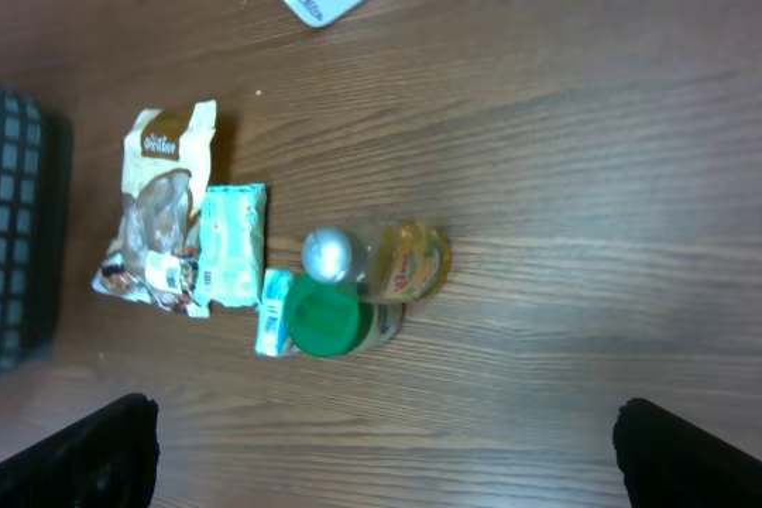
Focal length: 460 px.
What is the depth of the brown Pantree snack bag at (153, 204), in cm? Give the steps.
True size: about 21.4 cm
Opposite edges: (150, 302), (157, 110)
Apparent size = sqrt((157 - 150)^2 + (302 - 110)^2) = 192 px
Distance from the camera = focal length * true size / apparent size = 460 * 21.4 / 192 = 51.3 cm
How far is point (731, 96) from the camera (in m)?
0.32
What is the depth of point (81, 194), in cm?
58.9
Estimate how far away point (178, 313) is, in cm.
49.4
